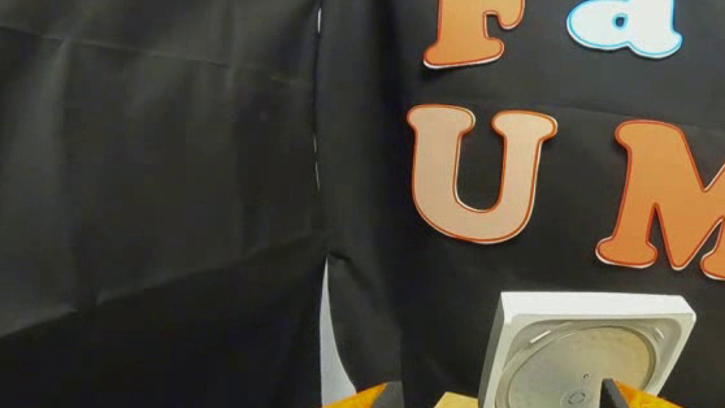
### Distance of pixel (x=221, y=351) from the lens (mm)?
approximately 698 mm

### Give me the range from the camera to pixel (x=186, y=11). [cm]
approximately 62.3 cm

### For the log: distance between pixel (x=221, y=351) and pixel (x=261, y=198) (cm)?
approximately 34.1 cm

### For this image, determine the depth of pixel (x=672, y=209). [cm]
approximately 58.7 cm

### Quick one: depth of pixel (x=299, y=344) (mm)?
approximately 915 mm

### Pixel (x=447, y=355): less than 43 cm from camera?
no

